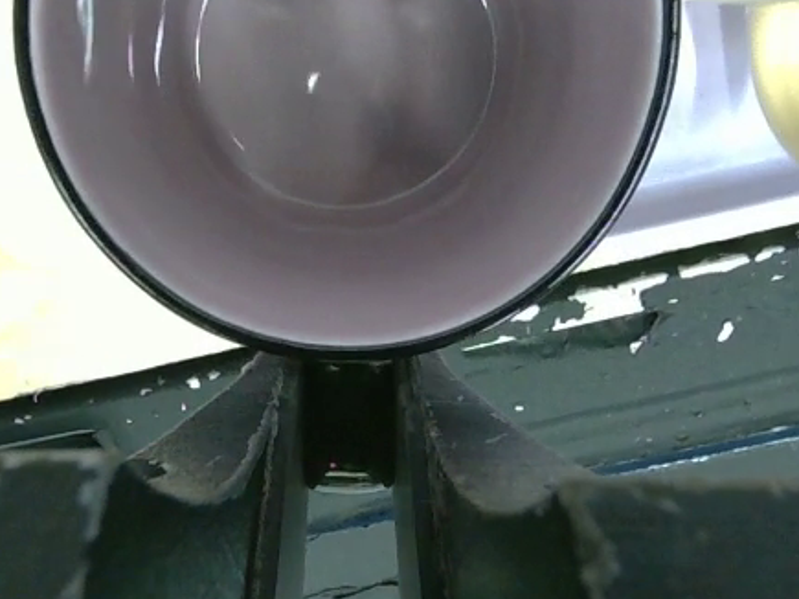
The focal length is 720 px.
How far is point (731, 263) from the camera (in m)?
0.204
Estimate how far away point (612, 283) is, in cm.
20.6
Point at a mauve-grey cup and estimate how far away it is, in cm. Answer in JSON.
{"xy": [346, 46], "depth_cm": 13.2}
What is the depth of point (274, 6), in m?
0.129
